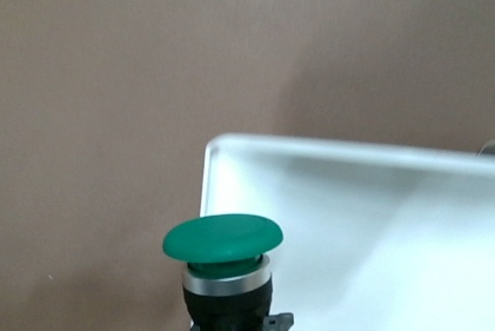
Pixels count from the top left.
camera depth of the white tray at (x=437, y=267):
26.6cm
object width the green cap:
3.7cm
